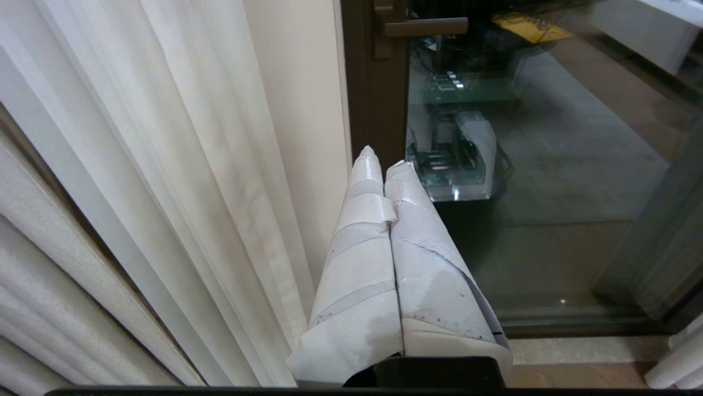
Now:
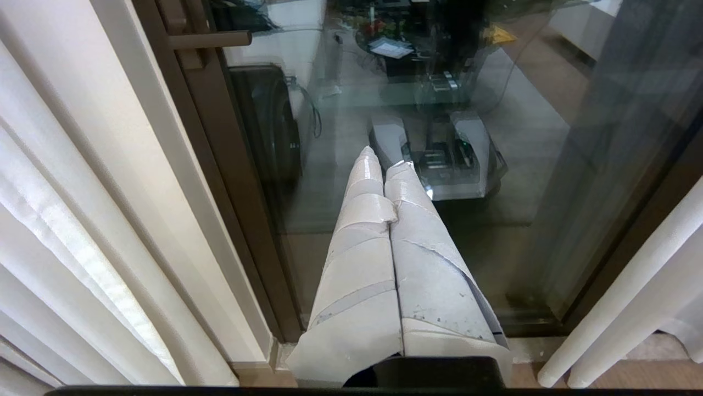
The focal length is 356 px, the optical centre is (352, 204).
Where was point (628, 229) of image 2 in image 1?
out of view
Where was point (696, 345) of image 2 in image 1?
out of view
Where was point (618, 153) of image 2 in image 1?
out of view
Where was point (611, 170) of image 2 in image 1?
out of view
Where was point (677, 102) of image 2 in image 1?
out of view
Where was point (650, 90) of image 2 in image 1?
out of view
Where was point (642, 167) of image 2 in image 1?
out of view
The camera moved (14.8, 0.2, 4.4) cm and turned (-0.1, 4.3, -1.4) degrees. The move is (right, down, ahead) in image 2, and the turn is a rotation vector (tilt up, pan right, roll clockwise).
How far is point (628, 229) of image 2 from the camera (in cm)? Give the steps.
Same point in image 1: out of view, so can't triangulate
Estimated depth: about 81.7 cm
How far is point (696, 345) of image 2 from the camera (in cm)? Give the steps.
Same point in image 1: out of view, so can't triangulate
Estimated depth: about 103.5 cm
